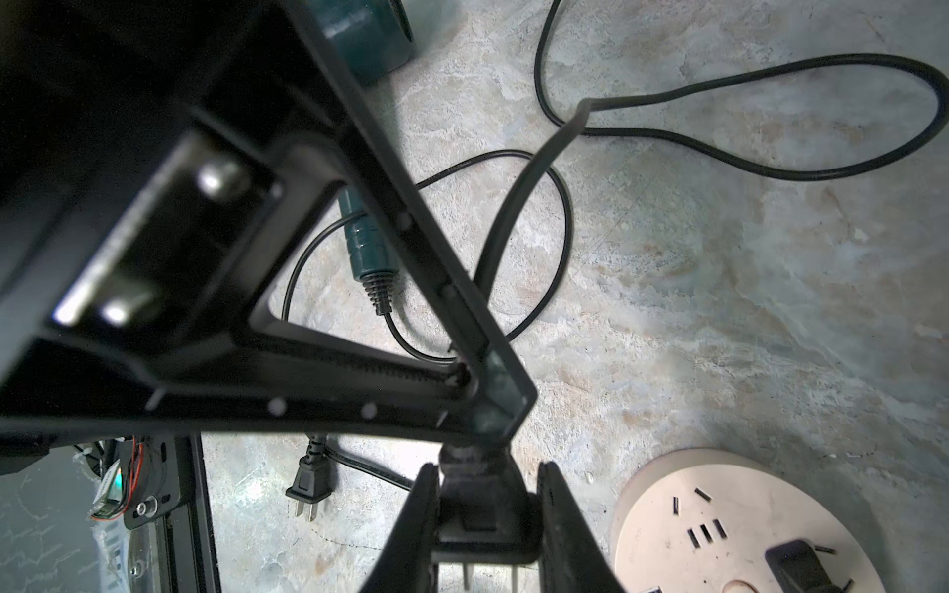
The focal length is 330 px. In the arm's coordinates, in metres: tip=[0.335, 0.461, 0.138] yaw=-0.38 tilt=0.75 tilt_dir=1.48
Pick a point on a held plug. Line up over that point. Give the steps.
Held plug: pixel (482, 524)
Going straight down, the gripper lands at: (483, 483)
Offset right in the image ≈ 0.004 m
Offset up in the image ≈ -0.004 m
Image right, in the arm's axes = (cos(yaw), sin(yaw)) = (cos(-0.38), sin(-0.38)) = (0.929, -0.371)
Image up, in the arm's axes = (-sin(yaw), cos(yaw)) = (0.371, 0.929)
Move = offset right * image right + offset up * image up = 0.004 * (0.929, -0.371) + (-0.004) * (0.371, 0.929) = (0.002, -0.005) m
Goal = tip + move = (0.335, 0.461) + (0.002, -0.005) = (0.337, 0.456) m
Length of the move = sqrt(0.002^2 + (-0.005)^2) = 0.005 m
Lined up to begin with (within 0.02 m)? 0.005 < 0.02, so yes
